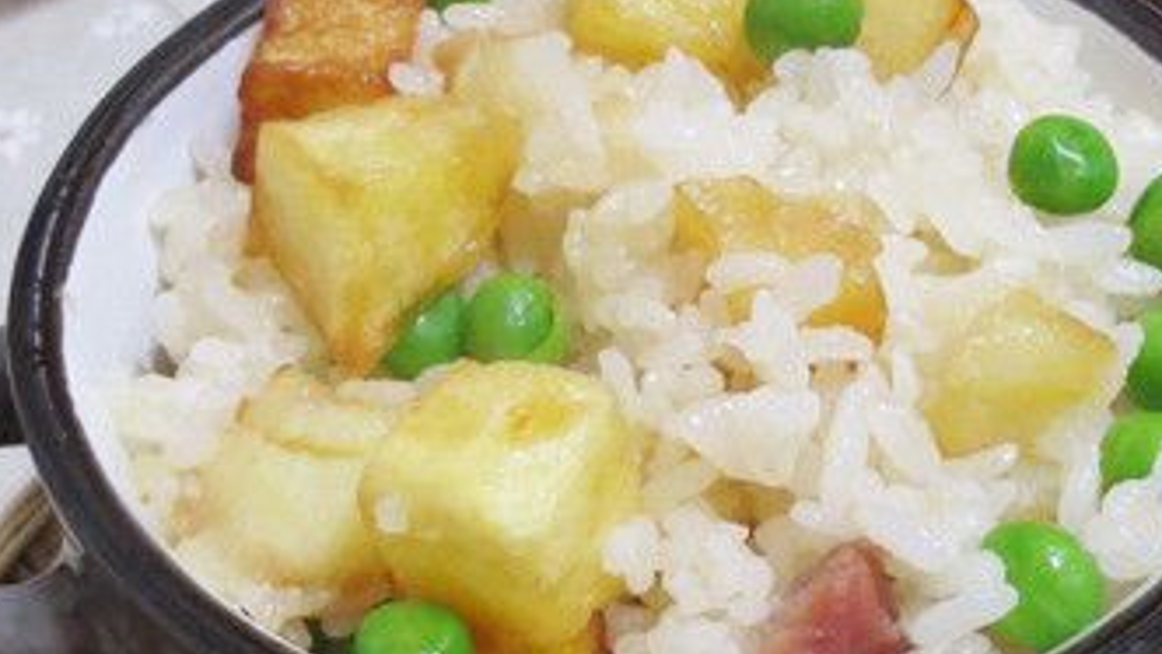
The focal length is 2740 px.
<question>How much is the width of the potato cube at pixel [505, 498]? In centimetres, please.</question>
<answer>1.9 centimetres</answer>
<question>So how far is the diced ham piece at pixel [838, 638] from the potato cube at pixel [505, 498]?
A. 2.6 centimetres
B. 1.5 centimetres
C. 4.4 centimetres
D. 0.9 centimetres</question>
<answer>A</answer>
